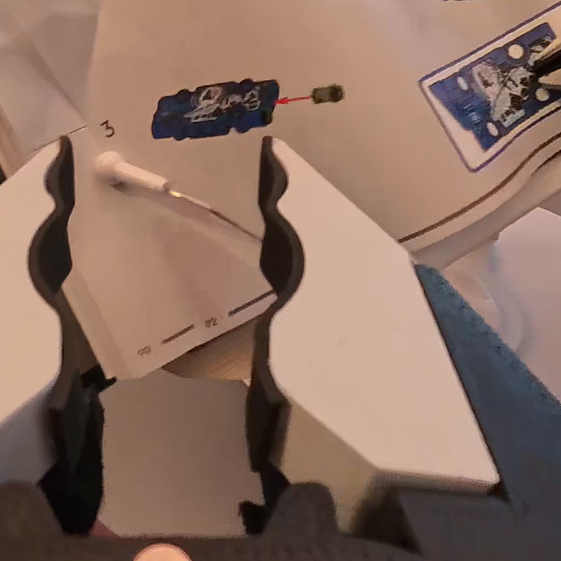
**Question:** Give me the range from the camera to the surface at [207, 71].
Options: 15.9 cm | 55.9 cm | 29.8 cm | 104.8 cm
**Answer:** 15.9 cm

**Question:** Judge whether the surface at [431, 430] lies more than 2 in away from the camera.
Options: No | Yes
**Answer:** Yes

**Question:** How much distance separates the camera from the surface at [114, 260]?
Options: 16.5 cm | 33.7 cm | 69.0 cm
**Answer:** 16.5 cm

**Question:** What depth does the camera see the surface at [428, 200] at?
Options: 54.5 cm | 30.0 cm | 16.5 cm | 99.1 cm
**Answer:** 16.5 cm

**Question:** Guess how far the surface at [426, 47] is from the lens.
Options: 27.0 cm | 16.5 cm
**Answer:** 16.5 cm

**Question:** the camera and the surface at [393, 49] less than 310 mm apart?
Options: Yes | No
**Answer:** Yes

